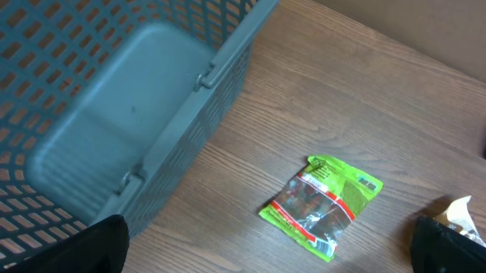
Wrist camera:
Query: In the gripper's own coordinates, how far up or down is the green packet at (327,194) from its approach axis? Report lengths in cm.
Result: It's 20.9 centimeters down in the gripper's frame.
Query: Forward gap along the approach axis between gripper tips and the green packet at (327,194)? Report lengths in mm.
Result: Still 286 millimeters.
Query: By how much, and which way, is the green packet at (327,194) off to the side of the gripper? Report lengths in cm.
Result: Estimate: 10.1 centimeters to the right.
